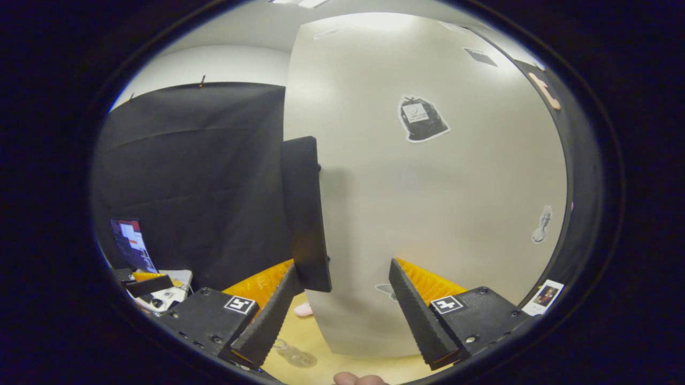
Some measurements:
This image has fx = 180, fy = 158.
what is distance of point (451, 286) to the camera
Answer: 8.0 centimeters
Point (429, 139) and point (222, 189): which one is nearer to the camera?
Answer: point (429, 139)
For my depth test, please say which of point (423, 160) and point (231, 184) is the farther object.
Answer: point (231, 184)
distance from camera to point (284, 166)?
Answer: 11.9 centimeters
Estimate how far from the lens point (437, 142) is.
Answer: 11.2 centimeters
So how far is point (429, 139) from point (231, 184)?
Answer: 72.9 centimeters
